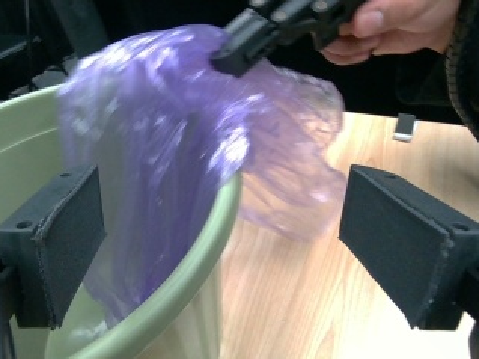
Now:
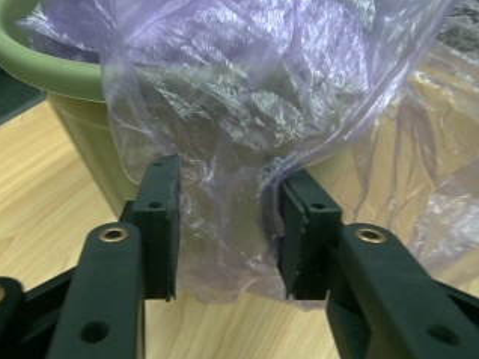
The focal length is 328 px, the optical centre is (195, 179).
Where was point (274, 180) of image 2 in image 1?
out of view
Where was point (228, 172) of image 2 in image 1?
out of view
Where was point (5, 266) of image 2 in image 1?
out of view
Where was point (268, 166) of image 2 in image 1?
out of view
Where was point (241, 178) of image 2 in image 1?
out of view
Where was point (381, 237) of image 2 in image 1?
on the gripper
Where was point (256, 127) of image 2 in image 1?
out of view
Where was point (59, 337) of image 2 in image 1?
on the gripper
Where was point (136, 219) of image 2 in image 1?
on the gripper
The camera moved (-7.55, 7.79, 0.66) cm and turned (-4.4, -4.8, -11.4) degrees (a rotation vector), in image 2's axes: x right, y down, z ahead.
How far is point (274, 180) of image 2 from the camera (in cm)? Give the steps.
Same point in image 1: out of view, so can't triangulate
Depth by eye ~ 9.6 cm
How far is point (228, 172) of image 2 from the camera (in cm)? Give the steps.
Same point in image 1: out of view, so can't triangulate
Depth by eye ~ 9.8 cm
